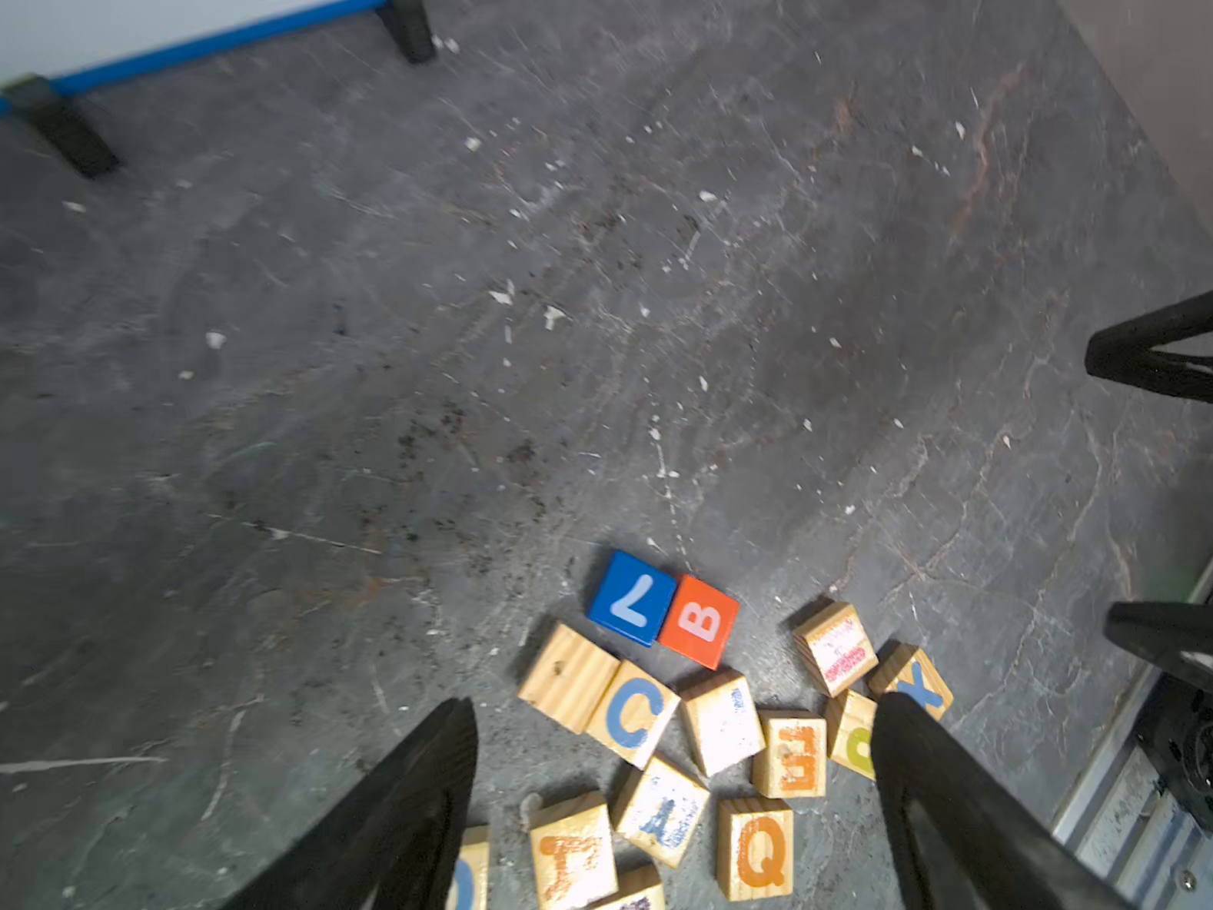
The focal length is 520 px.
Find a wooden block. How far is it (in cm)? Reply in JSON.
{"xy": [756, 821], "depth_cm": 21.7}
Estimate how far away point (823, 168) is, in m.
0.315
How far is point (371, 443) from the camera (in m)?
0.213
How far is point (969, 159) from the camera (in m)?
0.356
